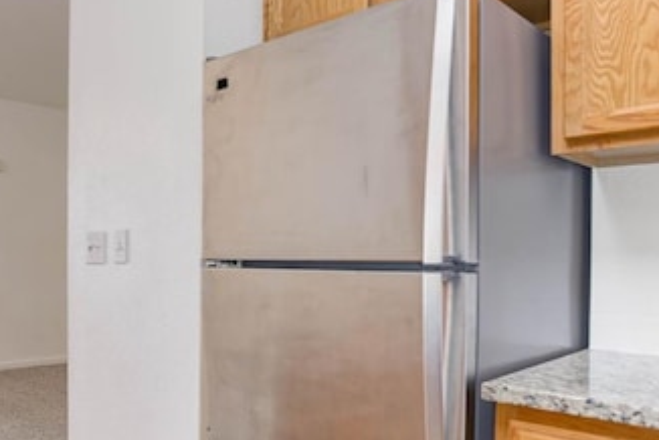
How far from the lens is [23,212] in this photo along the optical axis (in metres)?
5.86

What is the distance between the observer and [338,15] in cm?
190

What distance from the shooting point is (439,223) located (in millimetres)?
1292

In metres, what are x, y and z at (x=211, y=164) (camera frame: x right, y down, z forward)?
(-0.33, -0.15, 1.72)

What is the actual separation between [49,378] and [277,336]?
4542 millimetres

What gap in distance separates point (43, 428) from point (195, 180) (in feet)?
8.96

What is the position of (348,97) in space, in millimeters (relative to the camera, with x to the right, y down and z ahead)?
(31, -264, 1450)

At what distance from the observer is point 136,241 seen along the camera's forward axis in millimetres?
1983

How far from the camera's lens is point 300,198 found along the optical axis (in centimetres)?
152

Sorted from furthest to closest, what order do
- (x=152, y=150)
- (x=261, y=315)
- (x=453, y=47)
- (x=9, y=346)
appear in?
(x=9, y=346), (x=152, y=150), (x=261, y=315), (x=453, y=47)

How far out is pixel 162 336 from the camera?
1882 millimetres

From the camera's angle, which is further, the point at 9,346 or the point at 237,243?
the point at 9,346

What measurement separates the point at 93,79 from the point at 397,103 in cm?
128

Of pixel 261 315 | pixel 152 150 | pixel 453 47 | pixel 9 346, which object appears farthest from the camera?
pixel 9 346

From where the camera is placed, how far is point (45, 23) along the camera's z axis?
398 centimetres

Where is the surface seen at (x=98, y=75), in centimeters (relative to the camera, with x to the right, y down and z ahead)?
(-82, -51, 217)

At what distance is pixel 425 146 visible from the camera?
133 centimetres

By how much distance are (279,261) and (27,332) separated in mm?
5259

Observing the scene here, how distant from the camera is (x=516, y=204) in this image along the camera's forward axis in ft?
4.80

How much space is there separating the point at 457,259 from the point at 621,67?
0.54 m

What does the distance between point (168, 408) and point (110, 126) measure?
976 millimetres

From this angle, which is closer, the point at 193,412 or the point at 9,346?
the point at 193,412

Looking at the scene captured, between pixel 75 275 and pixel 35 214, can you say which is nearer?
pixel 75 275
